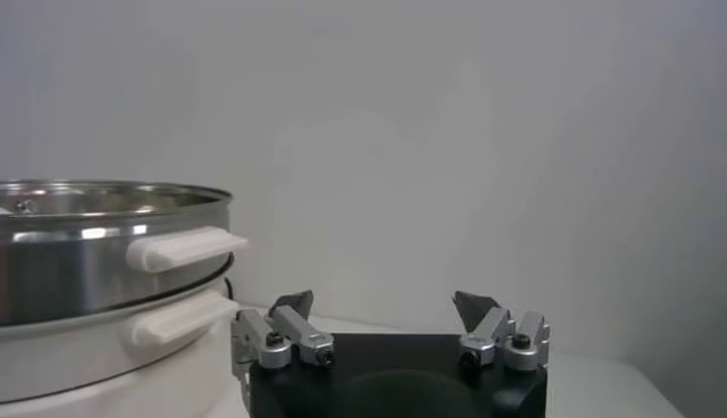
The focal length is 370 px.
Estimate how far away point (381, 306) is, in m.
0.60
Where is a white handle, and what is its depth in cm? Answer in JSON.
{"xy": [160, 252], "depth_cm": 26.3}
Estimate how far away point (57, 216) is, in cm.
24.0
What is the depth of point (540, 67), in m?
0.50
